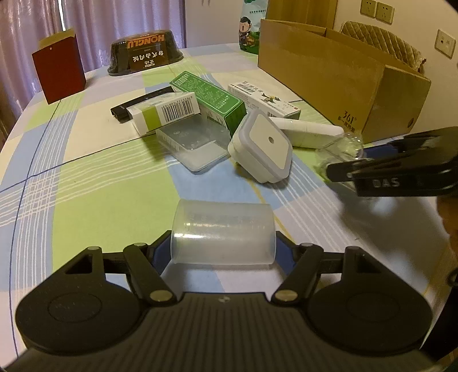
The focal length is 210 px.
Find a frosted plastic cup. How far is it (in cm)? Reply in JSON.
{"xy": [210, 233], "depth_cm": 13.7}
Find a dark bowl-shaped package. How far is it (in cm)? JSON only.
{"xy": [139, 52], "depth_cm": 42.8}
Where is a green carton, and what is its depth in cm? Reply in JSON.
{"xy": [218, 105], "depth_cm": 22.1}
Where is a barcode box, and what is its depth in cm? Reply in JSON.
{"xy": [158, 111], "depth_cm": 20.3}
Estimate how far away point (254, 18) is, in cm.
47.0
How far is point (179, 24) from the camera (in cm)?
113.6
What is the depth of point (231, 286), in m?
0.147
